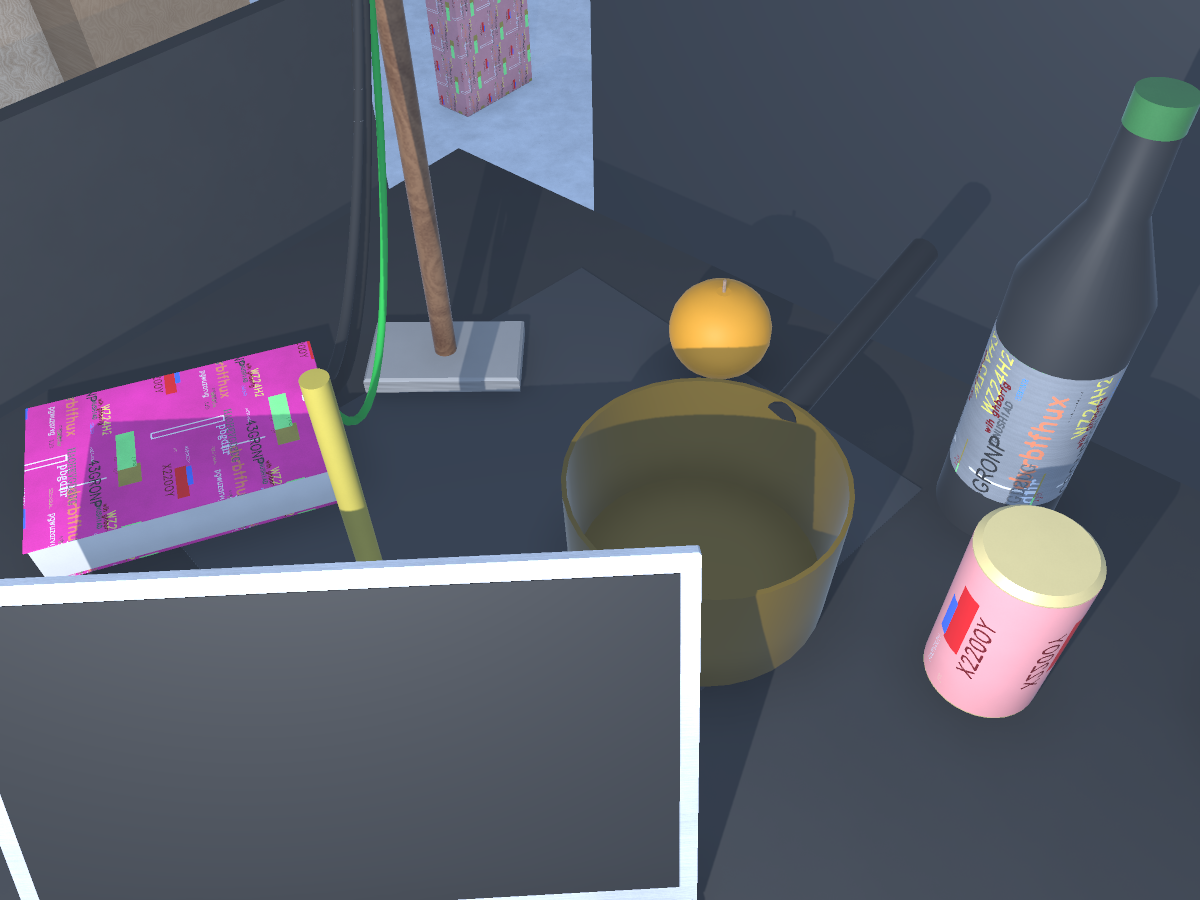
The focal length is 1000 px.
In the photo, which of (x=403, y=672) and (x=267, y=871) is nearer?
(x=403, y=672)

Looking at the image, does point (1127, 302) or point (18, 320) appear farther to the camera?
point (18, 320)

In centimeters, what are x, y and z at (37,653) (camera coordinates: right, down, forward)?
(-24.0, 8.7, 42.6)

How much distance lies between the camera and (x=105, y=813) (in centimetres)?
46.4

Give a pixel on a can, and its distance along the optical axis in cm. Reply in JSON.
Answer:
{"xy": [1012, 609], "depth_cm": 50.5}

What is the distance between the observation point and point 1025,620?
0.506 metres

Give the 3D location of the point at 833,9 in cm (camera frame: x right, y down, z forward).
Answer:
(21.2, -40.0, 90.8)

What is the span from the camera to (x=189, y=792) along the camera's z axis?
46.1 centimetres

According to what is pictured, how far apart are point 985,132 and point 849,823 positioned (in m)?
0.626

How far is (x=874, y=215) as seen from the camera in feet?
3.311

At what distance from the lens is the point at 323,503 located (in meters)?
0.694

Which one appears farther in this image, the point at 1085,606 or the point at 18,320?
the point at 18,320

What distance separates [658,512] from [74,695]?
37.0 centimetres

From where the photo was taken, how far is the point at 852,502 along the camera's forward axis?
1.865 feet

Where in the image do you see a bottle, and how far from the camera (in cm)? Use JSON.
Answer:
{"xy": [1068, 324], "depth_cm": 53.4}

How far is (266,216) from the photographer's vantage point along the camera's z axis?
1046 millimetres

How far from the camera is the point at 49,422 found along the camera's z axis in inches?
27.78

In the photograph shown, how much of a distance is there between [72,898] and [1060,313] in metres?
0.583

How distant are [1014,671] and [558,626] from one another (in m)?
0.268
